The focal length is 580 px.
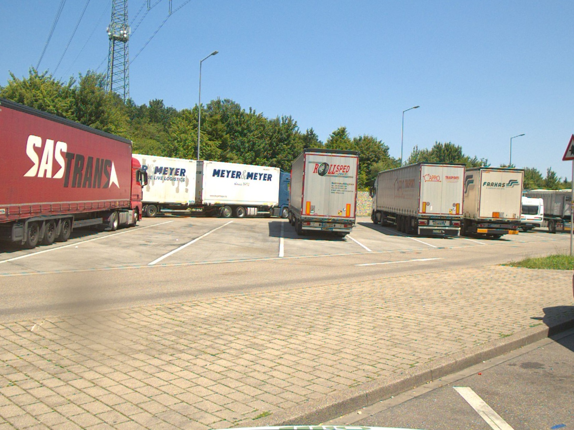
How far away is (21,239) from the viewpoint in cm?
1671

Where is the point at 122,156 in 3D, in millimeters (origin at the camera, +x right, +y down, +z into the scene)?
(-7498, -2565, 26576)

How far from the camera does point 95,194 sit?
23.0 meters

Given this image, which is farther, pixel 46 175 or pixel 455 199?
pixel 455 199

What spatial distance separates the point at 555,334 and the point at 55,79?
146 ft

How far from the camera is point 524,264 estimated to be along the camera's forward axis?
15260mm

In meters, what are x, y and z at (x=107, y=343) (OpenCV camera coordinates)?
(-1.82, 1.24, 5.91)

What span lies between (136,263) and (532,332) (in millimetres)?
11167

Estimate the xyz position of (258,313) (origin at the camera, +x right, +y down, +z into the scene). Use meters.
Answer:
(-0.37, 1.24, 7.70)

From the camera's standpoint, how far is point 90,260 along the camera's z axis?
51.8ft

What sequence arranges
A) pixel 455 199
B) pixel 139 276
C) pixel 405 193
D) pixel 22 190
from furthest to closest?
pixel 405 193, pixel 455 199, pixel 22 190, pixel 139 276

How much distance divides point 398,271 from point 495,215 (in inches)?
822

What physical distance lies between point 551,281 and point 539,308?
147 inches

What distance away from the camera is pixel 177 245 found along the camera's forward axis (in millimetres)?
20944

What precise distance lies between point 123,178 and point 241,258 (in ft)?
36.2

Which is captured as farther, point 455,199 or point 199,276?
point 455,199

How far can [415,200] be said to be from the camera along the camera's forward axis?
32845mm

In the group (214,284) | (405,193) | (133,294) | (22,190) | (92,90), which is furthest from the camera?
(92,90)

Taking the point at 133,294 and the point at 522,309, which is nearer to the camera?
the point at 522,309

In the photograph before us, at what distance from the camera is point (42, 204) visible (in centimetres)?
1803

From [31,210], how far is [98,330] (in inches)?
479

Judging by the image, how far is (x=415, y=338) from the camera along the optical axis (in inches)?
257

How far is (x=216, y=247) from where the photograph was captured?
2106 cm
